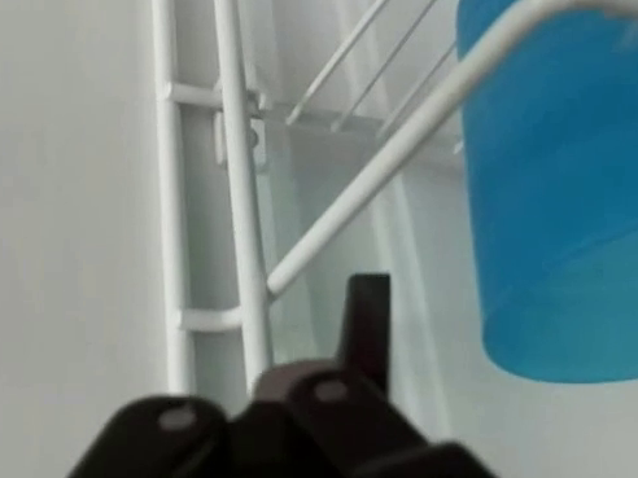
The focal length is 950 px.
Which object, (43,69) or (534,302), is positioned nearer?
(534,302)

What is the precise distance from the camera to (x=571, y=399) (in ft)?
0.856

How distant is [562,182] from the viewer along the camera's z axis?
0.164 metres

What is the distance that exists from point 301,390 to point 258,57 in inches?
6.83

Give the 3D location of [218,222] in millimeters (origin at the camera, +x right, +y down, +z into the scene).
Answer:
(-24, -4, 237)

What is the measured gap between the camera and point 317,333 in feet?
0.798

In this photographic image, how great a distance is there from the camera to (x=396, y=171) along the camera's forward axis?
0.168 meters

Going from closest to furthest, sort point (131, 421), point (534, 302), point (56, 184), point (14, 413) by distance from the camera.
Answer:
point (131, 421) < point (534, 302) < point (14, 413) < point (56, 184)

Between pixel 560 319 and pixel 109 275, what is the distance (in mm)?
102

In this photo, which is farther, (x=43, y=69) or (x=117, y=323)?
(x=43, y=69)

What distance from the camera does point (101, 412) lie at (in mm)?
202

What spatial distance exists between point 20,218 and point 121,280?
26 mm

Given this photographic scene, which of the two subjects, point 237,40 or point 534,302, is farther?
point 237,40

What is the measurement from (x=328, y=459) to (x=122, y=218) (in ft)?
0.433

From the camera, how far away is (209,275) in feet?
0.749

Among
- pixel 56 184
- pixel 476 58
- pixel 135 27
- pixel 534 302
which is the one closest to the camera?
pixel 476 58

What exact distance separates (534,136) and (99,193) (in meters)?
0.108

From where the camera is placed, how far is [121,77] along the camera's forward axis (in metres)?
0.249

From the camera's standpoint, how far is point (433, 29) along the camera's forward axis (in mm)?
321

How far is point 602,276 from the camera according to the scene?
0.164m

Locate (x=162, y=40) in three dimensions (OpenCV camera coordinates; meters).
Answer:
(-0.041, -0.053, 0.257)

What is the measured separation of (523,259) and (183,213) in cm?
9.6

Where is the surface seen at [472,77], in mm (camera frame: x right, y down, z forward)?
(24, -26, 149)
